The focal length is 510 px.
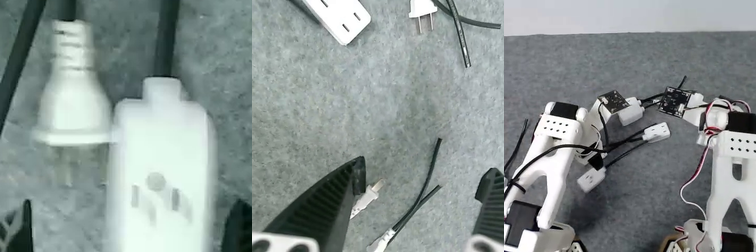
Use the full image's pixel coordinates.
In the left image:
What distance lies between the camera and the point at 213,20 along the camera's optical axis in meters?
0.155

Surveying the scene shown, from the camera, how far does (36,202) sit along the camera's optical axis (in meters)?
0.184

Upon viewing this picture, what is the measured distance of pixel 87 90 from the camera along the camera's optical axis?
0.152 metres

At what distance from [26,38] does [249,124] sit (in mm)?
79

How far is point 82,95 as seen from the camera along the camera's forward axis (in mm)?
151

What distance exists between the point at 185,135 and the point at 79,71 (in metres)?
0.038

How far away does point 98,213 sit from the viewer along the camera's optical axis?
0.190m

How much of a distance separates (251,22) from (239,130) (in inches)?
1.46

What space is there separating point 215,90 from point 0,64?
6.8cm

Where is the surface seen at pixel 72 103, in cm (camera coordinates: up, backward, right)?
(0.7, -15.1, -1.6)

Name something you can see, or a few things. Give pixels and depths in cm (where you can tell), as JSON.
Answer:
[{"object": "white outlet socket", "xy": [160, 184]}, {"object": "white two-prong plug", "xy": [73, 100], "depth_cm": 15.1}]

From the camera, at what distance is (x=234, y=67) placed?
16.4 cm

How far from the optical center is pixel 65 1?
0.474 feet

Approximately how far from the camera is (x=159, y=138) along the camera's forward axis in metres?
0.135

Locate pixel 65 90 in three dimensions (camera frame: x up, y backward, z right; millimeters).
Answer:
(11, -151, -18)
